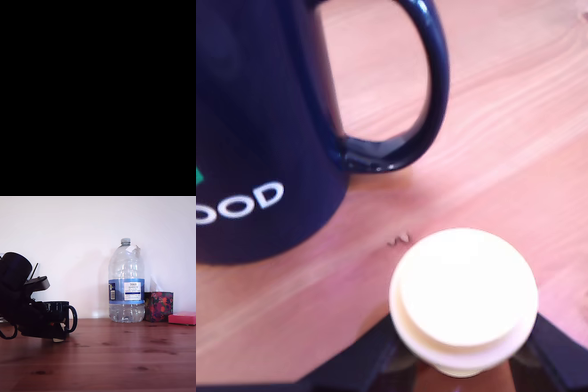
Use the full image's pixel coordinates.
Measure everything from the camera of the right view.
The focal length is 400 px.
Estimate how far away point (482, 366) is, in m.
0.094
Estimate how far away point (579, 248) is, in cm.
15.6
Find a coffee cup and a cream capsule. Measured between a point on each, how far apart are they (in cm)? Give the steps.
Coffee cup: at (238, 132), depth: about 9.9 cm
Cream capsule: at (464, 299), depth: about 9.8 cm
Difference in the image plane: about 6.9 cm
Depth difference = 9.9 - 9.8 = 0.1 cm
Straight-line distance = sqrt(difference in the image plane^2 + depth difference^2) = sqrt(6.9^2 + 0.1^2) = 6.9 cm
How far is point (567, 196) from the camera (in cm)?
17.0
